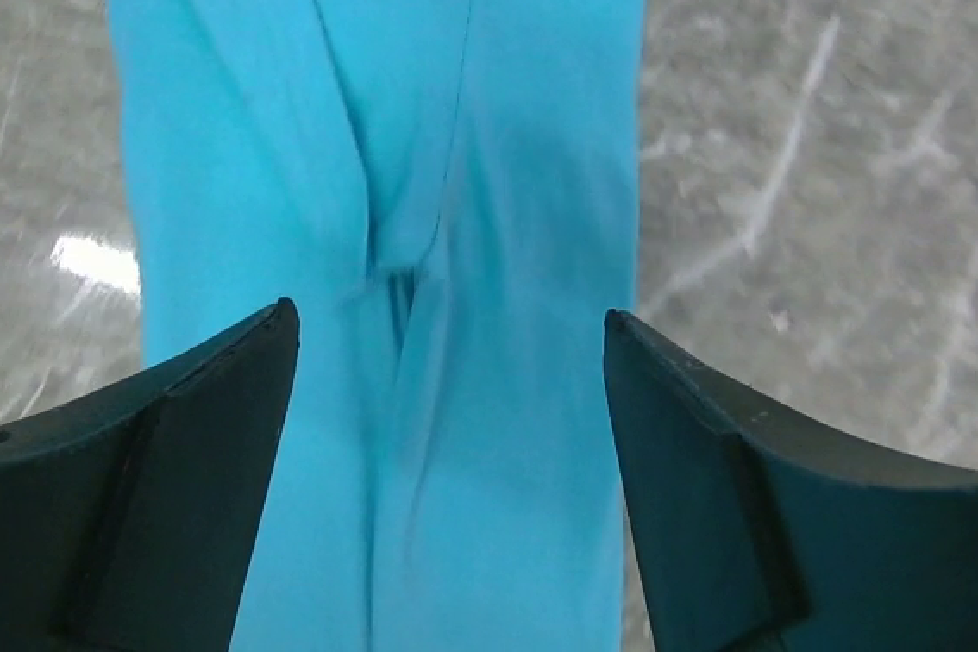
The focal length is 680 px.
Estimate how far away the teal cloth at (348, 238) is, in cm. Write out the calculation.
Real size: about 19.2 cm
Endpoints: (137, 238), (635, 238)
Size in pixels = 635 - 137 = 498 px
Distance from the camera = focal length * real size / size in pixels = 680 * 19.2 / 498 = 26.2 cm
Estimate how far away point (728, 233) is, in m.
0.283
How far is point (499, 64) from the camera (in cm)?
25.5
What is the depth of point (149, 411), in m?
0.086
